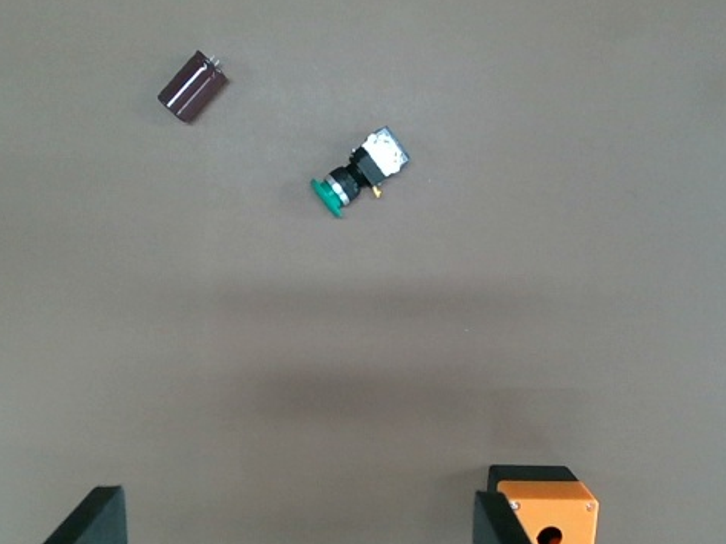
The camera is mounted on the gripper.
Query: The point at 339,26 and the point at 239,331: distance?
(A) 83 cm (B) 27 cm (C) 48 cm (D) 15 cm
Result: (B) 27 cm
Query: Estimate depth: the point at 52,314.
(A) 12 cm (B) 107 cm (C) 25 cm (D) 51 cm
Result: (D) 51 cm
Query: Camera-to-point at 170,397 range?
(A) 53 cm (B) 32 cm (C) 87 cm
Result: (A) 53 cm
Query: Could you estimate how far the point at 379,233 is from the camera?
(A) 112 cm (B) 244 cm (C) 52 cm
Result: (C) 52 cm
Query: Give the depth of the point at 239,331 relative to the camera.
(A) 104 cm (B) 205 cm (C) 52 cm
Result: (C) 52 cm
